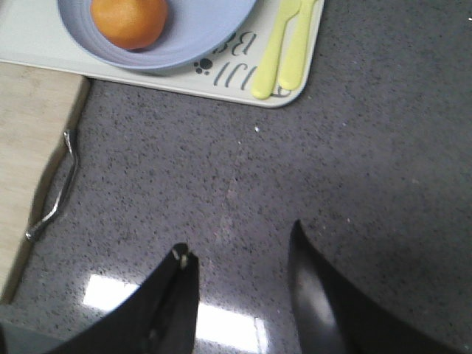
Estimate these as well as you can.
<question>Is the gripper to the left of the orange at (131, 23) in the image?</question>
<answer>No</answer>
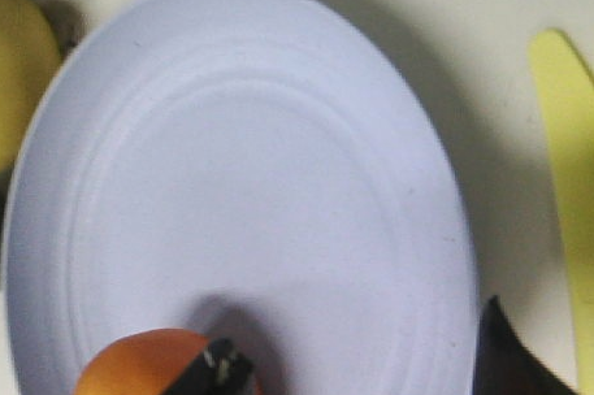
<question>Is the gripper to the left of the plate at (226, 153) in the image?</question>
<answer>No</answer>
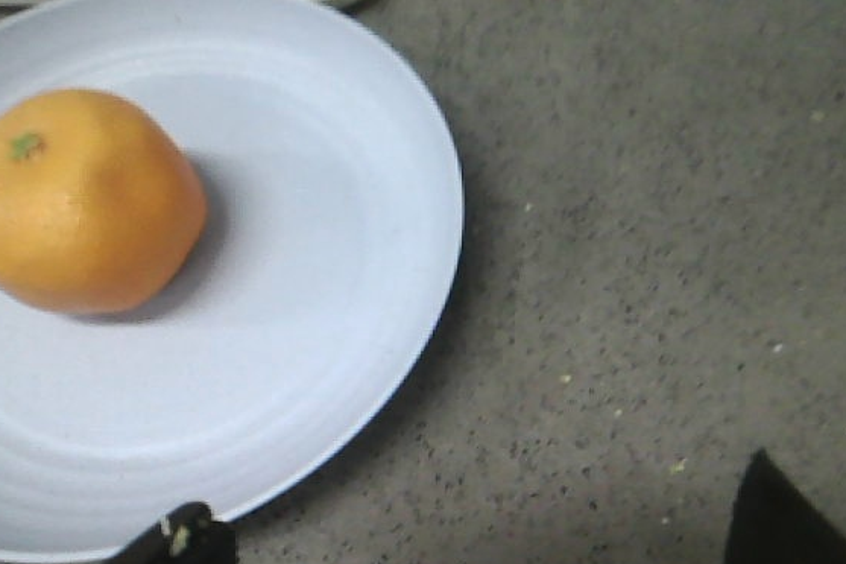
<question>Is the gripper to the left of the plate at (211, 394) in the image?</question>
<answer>No</answer>
